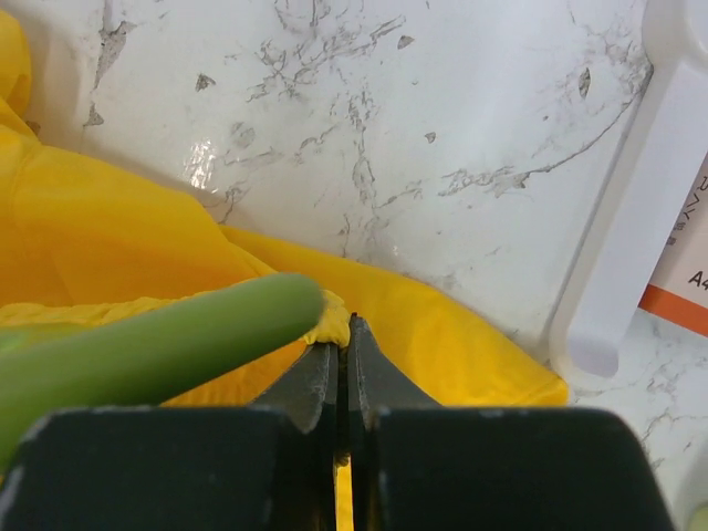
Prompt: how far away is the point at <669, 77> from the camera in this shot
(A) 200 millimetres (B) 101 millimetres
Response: A

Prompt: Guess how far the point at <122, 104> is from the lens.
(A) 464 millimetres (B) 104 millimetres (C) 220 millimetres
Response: C

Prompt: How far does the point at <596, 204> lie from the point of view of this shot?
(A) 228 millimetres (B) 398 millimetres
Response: A

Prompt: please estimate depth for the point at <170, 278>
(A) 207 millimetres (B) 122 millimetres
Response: A

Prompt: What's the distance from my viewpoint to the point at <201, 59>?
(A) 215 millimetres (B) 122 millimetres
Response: A

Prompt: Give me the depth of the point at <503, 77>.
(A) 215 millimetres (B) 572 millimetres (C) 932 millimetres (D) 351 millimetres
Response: A

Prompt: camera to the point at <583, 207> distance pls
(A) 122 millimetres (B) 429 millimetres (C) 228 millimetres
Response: C

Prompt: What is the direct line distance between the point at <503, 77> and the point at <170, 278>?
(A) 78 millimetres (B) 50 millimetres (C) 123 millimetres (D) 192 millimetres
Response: D

